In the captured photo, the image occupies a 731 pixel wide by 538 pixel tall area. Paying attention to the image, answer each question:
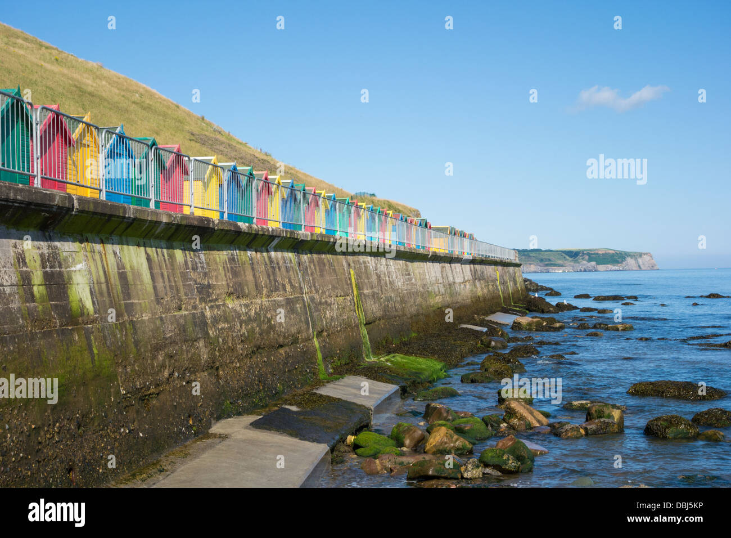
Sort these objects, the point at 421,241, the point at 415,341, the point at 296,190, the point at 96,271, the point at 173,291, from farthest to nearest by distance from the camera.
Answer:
the point at 421,241 > the point at 415,341 > the point at 296,190 > the point at 173,291 > the point at 96,271

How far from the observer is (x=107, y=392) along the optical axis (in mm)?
8945

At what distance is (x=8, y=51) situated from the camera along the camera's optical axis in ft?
219

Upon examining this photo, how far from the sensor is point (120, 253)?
392 inches

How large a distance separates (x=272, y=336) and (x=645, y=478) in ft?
27.7

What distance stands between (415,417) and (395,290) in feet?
38.7

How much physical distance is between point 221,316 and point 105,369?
3925 mm

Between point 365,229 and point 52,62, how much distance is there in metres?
65.6

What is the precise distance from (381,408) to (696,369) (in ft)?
53.3

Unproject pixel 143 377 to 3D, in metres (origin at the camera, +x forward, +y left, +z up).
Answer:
(9.90, 3.49, -1.71)

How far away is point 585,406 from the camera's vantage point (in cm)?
1777

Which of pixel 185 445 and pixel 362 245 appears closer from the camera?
pixel 185 445

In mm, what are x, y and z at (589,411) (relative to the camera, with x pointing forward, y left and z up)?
(16000, -5665, -3613)

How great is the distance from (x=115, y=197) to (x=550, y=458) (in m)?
9.65

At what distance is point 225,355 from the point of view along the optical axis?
12695 mm

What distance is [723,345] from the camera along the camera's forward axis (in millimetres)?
33156

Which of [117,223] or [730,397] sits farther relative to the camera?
[730,397]

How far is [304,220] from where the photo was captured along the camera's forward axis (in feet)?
61.3

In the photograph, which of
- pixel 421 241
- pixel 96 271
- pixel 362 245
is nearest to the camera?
pixel 96 271

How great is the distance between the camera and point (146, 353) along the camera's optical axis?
33.1ft

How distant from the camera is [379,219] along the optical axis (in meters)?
27.9

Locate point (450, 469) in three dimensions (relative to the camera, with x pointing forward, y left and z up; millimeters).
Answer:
(11203, -1512, -3557)

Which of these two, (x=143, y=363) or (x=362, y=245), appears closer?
(x=143, y=363)
